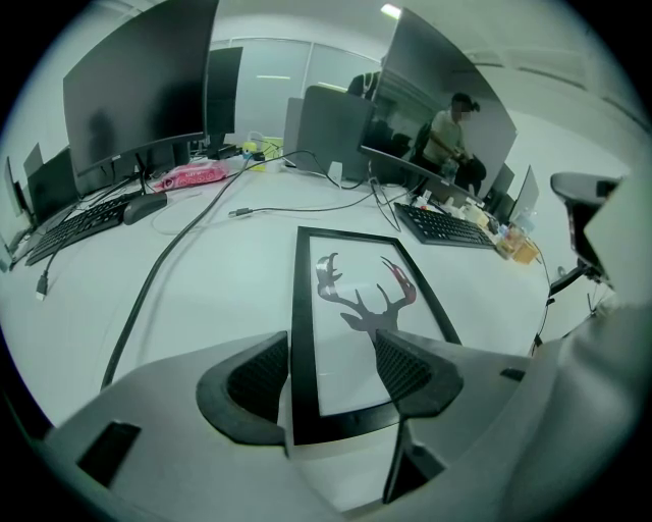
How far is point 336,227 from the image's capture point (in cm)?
23.6

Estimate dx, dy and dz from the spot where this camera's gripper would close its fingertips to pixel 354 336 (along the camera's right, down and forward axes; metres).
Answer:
(0.013, 0.008, 0.004)

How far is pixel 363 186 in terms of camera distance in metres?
0.442

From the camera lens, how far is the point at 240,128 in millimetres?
1555

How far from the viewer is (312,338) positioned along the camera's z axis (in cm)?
10.4

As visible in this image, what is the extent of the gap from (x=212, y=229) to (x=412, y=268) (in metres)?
0.269

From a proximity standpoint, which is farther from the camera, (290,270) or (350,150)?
(350,150)

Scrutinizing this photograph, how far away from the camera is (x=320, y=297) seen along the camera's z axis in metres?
0.138

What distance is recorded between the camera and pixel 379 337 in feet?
0.285

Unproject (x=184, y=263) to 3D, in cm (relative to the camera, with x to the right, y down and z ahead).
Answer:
(-15.4, 0.4, 13.0)

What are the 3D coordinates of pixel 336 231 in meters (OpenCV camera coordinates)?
(0.012, -0.038, 0.208)

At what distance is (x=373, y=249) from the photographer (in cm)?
20.4

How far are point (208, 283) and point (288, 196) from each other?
22.9cm

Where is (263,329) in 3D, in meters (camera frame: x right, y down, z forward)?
(-0.050, 0.055, 0.108)

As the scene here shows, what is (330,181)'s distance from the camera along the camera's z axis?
41.6cm

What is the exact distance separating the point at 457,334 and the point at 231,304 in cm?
23.4

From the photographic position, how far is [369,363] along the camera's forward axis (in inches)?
3.91

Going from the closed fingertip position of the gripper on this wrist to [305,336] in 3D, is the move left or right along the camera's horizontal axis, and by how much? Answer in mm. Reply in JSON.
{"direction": "left", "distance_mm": 25}

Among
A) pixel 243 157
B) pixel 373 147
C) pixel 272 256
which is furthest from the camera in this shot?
pixel 243 157

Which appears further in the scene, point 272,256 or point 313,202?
point 313,202

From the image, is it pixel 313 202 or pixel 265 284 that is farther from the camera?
pixel 313 202

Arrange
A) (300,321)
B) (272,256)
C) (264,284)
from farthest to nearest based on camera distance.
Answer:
(272,256)
(264,284)
(300,321)

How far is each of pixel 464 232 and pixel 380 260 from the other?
13.25 inches

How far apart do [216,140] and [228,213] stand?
0.645m

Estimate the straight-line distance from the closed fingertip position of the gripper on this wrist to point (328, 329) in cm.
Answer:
1.0

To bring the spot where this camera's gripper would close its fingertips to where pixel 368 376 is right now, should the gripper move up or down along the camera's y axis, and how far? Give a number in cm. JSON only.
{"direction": "down", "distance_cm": 3.1}
